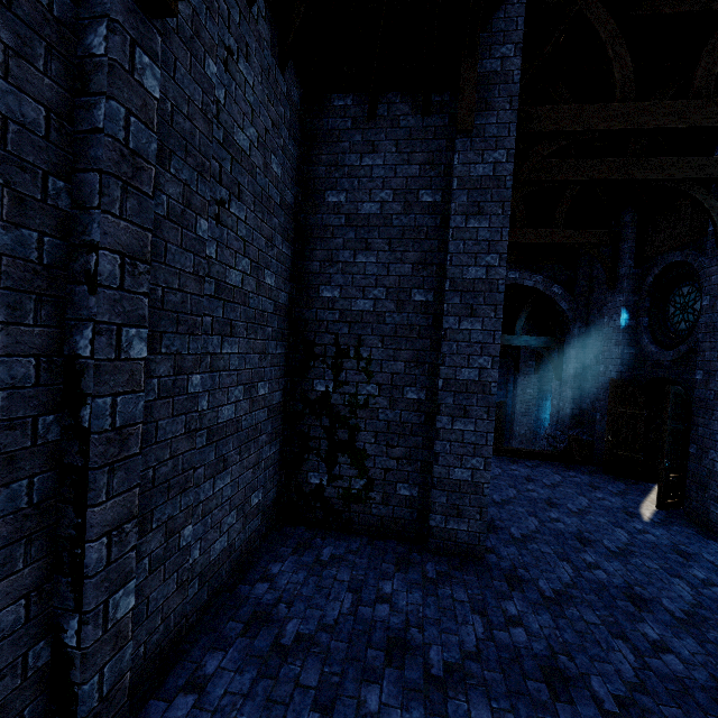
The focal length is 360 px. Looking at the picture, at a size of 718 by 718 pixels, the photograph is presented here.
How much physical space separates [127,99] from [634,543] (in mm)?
8786

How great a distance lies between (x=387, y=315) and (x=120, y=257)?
3904 millimetres

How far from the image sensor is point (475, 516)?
5.30m

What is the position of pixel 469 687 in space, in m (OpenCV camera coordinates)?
(1.01, 2.98, 3.27)

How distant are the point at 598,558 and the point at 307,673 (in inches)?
189

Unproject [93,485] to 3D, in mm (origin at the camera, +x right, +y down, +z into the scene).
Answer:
(-1765, 840, 2389)

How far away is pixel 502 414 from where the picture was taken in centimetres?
2145

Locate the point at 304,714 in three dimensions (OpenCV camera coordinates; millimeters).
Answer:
(-445, 2902, 2934)

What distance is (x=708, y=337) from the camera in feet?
23.1

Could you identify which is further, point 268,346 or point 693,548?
point 693,548

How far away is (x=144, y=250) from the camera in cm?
267

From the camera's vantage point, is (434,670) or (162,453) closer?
(162,453)

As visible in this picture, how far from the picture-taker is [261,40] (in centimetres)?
436

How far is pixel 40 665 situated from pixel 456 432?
4.71 m

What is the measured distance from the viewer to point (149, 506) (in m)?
3.00

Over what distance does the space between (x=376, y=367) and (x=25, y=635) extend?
4.56m

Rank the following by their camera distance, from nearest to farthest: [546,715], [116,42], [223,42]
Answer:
[116,42] < [546,715] < [223,42]

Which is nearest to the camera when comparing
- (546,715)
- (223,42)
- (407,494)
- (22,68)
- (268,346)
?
(22,68)

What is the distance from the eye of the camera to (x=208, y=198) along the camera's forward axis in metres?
3.51

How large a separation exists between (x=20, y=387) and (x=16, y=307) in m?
0.47

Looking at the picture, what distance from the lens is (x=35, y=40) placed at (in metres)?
2.10

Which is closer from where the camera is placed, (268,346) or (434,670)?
(434,670)

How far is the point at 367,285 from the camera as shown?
5805mm
